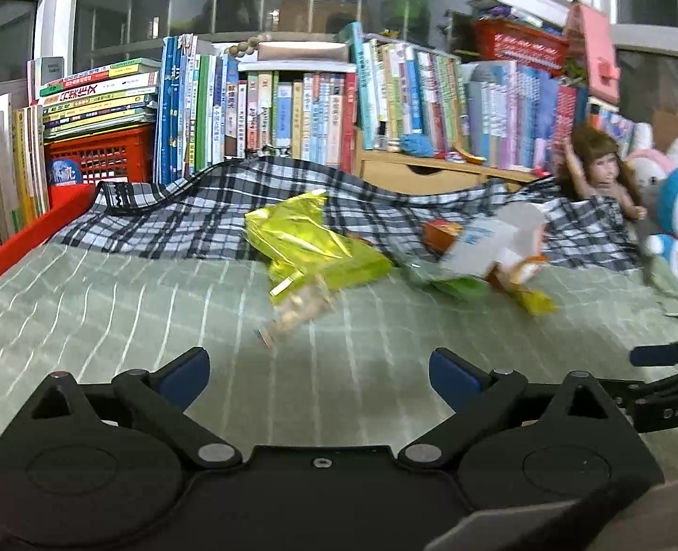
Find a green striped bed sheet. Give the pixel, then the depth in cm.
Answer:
(183, 313), 27.7 cm

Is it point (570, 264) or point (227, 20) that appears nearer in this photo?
point (570, 264)

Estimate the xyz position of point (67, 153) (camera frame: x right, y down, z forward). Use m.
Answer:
(-0.482, -0.216, 0.465)

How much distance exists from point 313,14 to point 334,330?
0.768 m

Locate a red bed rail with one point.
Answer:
(12, 256)

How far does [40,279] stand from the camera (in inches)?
11.00

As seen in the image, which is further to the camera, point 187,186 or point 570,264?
point 187,186

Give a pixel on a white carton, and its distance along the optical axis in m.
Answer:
(499, 242), 0.362 m

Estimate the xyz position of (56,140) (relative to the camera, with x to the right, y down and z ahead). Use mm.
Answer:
(-498, -237, 443)

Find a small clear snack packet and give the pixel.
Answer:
(298, 313)

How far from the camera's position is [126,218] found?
1.508 feet

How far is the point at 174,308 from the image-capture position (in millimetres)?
278

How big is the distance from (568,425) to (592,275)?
48.6 centimetres

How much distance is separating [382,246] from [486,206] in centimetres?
30.4

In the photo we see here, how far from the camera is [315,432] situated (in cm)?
21.1

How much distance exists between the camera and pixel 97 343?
0.240 metres

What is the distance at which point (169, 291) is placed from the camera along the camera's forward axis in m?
0.284

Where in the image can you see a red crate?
(102, 157)

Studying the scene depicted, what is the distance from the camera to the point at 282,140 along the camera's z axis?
0.603 m

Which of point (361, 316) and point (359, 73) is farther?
point (359, 73)

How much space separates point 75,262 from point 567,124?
2.979ft

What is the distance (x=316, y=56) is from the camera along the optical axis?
1.728ft

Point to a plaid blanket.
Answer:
(183, 213)
